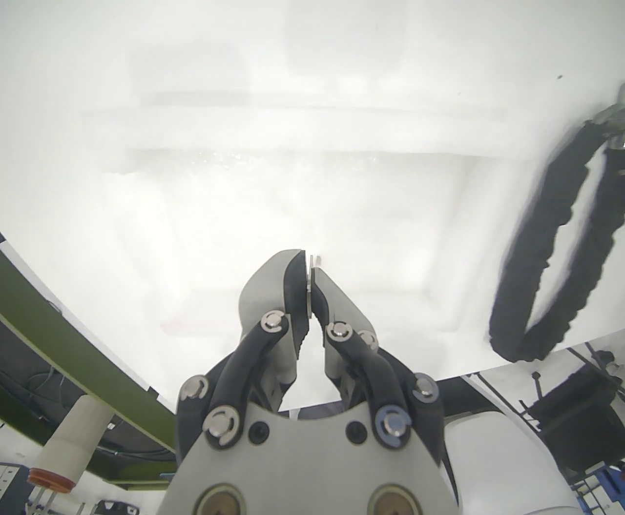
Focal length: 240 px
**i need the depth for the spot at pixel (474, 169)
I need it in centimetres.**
17.1 cm.

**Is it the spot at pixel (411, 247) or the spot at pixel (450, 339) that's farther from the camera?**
The spot at pixel (450, 339).

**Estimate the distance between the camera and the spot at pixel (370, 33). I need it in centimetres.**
13.0 cm.

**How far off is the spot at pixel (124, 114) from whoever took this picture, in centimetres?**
14.4 cm.

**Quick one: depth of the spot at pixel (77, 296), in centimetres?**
21.3 cm.

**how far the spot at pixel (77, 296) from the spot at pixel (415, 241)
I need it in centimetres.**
31.8 cm.

